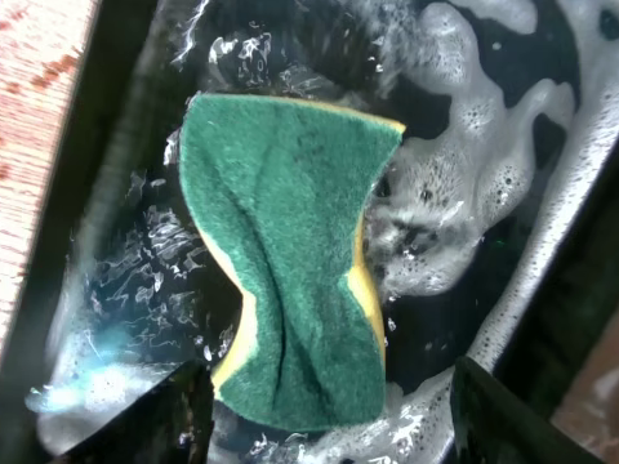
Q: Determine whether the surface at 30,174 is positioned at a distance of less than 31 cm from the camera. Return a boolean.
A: true
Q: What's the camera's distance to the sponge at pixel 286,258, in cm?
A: around 13.5 cm
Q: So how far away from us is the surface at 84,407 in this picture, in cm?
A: around 17.2 cm
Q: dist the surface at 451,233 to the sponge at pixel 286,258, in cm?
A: around 7.2 cm
